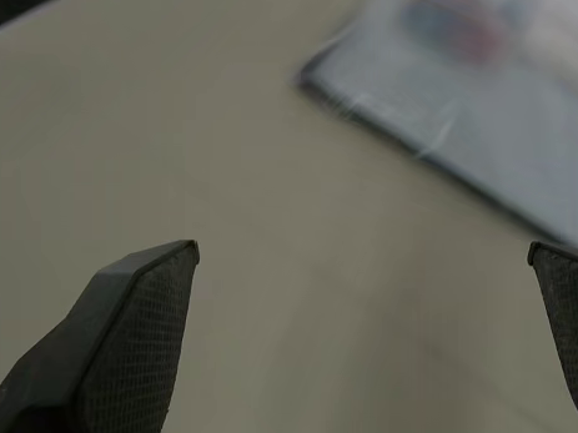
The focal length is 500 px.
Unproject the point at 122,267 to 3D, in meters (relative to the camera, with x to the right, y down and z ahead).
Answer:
(-0.027, 0.008, 0.082)

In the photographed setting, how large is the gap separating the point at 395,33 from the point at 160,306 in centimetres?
43.0

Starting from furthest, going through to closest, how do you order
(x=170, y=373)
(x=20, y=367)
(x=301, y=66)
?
(x=301, y=66), (x=170, y=373), (x=20, y=367)

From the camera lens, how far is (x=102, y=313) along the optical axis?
0.069 metres

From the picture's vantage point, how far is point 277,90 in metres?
0.385

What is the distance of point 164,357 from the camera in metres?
0.084

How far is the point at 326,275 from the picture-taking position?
1.013 feet

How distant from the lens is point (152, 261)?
0.278 ft

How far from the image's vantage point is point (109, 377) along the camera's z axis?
0.064 metres

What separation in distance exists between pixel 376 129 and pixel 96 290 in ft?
1.111

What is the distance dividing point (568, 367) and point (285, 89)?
332 millimetres

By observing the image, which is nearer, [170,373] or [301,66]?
[170,373]

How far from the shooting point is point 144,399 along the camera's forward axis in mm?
74

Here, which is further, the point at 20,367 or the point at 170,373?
the point at 170,373

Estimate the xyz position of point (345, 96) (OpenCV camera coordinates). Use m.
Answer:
(0.045, -0.096, 0.398)

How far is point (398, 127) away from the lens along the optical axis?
39.4cm

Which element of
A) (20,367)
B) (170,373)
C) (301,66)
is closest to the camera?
(20,367)

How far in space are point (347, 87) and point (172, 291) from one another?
0.342 metres

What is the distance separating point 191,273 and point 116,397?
1.57 inches

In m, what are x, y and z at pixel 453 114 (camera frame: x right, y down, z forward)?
(0.141, -0.088, 0.418)

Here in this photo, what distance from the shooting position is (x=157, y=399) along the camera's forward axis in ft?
0.264
